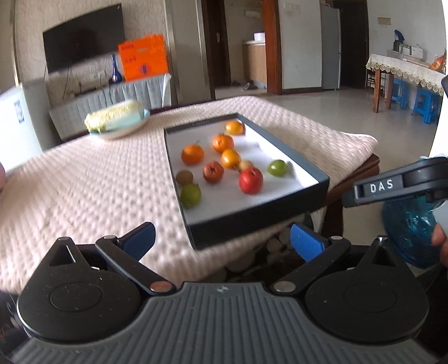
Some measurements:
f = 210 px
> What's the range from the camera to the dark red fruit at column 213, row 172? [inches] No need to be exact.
12 in from the camera.
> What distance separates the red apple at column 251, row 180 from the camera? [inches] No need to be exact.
10 in, roughly.
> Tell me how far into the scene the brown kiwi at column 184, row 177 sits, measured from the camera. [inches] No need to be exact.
Its depth is about 12 in.
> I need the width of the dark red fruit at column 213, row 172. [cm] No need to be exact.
It measures about 3 cm.
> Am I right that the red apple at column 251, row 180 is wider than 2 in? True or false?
False
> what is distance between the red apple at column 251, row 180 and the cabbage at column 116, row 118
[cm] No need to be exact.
47 cm
